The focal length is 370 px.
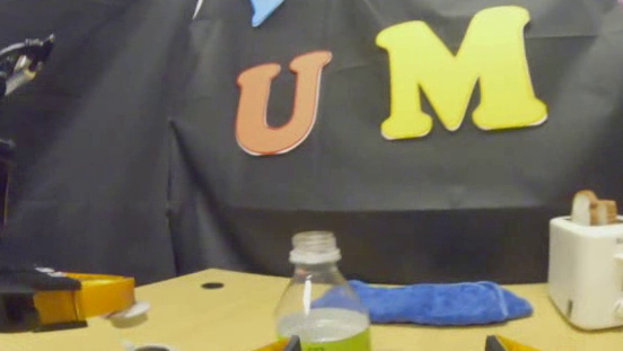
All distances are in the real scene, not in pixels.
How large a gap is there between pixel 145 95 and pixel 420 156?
1.050 metres

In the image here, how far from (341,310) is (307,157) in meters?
0.719

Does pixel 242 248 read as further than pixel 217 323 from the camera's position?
Yes

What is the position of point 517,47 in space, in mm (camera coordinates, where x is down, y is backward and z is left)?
(-310, -618, -410)

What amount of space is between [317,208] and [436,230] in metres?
0.298

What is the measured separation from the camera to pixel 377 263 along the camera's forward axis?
768 millimetres

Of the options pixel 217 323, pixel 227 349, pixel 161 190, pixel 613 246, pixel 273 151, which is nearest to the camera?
pixel 613 246

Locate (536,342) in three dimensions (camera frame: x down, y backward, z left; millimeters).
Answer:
(251, -354, -277)

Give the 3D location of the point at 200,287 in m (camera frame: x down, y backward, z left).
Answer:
(0.298, -0.816, 0.283)

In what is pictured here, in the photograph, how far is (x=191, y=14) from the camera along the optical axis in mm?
1430

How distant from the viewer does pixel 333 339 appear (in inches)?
7.50

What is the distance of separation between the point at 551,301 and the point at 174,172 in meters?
1.230

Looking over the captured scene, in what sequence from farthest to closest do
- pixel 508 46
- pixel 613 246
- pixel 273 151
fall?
pixel 273 151, pixel 508 46, pixel 613 246

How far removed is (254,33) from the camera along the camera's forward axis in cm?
115.4

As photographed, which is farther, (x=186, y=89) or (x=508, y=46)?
(x=186, y=89)

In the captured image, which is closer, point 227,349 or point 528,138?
point 227,349

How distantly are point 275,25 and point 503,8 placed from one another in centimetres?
71.6

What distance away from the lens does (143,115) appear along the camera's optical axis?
4.023ft

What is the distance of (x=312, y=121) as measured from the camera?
0.915 meters

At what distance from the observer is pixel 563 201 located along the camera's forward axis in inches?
21.07

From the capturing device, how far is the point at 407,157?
740 millimetres

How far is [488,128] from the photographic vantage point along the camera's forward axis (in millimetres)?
641

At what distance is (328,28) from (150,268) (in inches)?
40.67
